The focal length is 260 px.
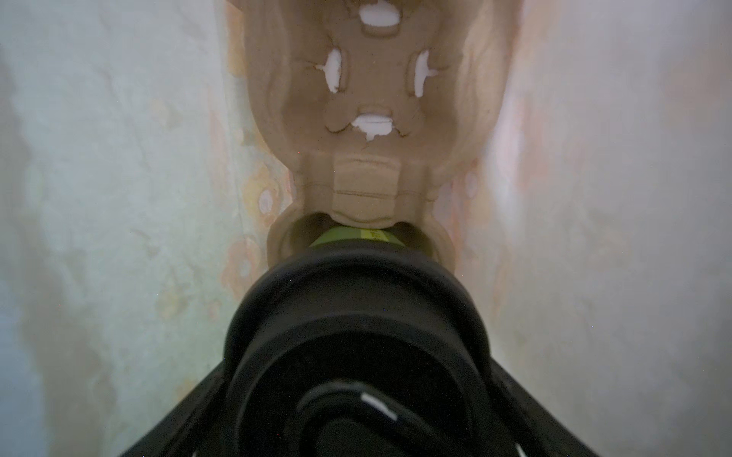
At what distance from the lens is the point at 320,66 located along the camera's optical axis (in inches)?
5.29

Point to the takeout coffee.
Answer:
[357,312]

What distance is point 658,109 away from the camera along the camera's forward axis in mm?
142

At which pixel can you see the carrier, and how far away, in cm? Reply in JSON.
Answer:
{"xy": [370, 83], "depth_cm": 13.9}

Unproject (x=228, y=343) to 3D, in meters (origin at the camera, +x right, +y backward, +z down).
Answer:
(-0.034, -0.069, 0.032)

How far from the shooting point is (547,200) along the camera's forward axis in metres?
0.17

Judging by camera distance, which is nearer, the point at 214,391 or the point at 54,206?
the point at 214,391

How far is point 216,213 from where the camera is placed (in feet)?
0.61

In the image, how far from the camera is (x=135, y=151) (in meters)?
0.17

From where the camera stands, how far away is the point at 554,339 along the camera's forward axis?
204 millimetres

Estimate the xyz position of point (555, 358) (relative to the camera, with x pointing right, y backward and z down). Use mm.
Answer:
(165, -211, 110)

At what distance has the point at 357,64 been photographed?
0.451ft

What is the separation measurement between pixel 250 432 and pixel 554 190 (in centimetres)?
19.2

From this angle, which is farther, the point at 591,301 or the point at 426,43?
the point at 591,301

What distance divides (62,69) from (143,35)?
0.196ft

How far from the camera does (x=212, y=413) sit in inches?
2.56

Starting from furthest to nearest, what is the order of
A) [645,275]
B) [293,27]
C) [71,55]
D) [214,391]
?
1. [645,275]
2. [71,55]
3. [293,27]
4. [214,391]

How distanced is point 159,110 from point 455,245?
21.3cm

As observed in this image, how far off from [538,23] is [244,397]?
193mm
